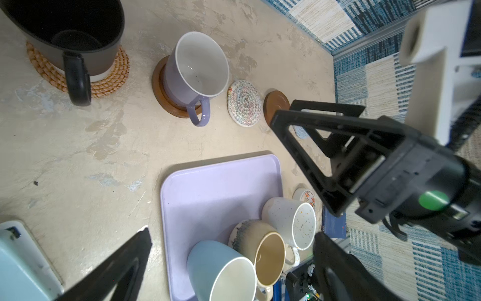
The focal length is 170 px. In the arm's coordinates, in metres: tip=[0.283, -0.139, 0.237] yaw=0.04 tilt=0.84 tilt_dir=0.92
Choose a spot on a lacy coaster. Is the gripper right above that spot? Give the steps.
Lacy coaster: pixel (243, 103)
Spot straight below the gripper: (149, 197)
Error right in the picture ≈ 0.192 m
Error up in the picture ≈ 0.187 m
Picture right, in the arm's axes = (cos(yaw), sin(yaw)) = (cos(0.04), sin(0.04)) = (0.999, 0.040)
Picture up, in the arm's axes = (-sin(yaw), cos(yaw)) = (-0.040, 0.999)
Move = error right * picture right + error up * picture up = 0.192 * (0.999, 0.040) + 0.187 * (-0.040, 0.999) = (0.184, 0.194) m
Goal = tip + move = (0.283, -0.139) + (0.184, 0.194) = (0.467, 0.055) m
Length of the move = sqrt(0.184^2 + 0.194^2) = 0.267 m
Lined up (within 0.02 m)? 0.267 >= 0.02, so no
